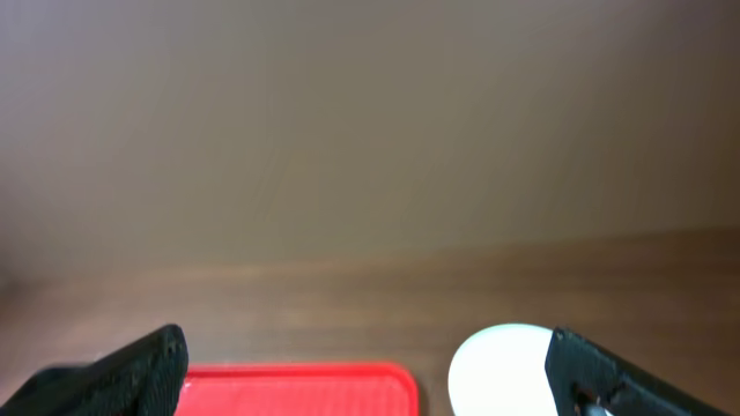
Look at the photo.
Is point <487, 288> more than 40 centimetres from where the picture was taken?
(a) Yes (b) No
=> a
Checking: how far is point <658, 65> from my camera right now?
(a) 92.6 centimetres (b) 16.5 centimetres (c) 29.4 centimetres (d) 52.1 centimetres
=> d
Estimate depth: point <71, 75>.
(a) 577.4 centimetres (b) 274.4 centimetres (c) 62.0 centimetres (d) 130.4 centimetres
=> c
